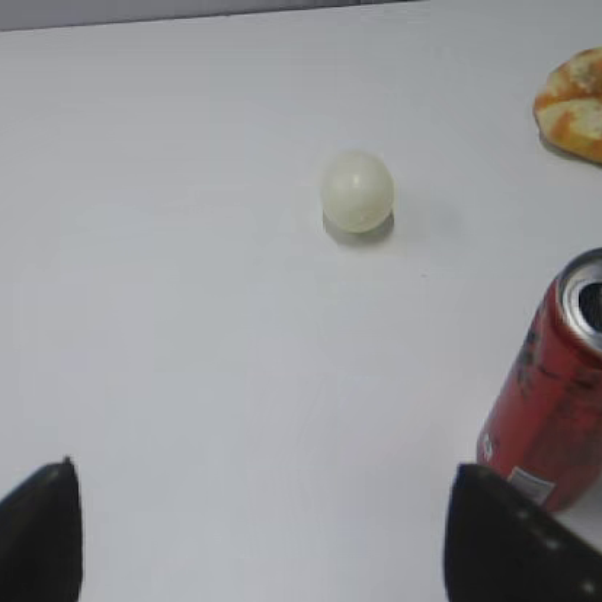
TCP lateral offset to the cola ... right 120 millimetres
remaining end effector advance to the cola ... 139 millimetres
